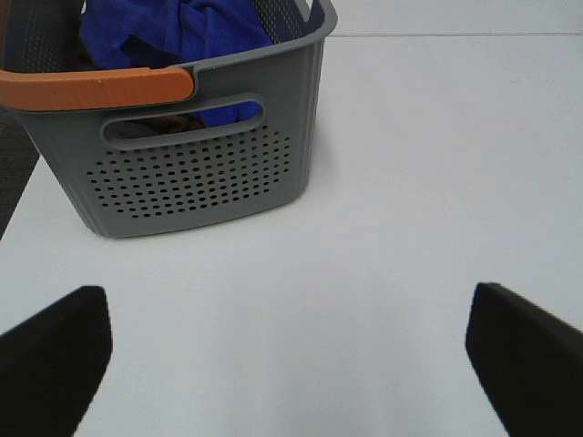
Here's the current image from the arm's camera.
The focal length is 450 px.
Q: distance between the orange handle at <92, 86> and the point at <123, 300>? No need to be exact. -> About 0.20 metres, straight-line.
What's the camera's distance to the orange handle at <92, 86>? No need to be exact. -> I'd say 0.29 metres.
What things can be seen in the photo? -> A grey basket with an orange part on its rim, blue and dark fabric inside it, a white surface, and two dark gripper fingers at the lower edges.
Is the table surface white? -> Yes, the surface is white.
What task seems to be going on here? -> Possibly handling laundry.
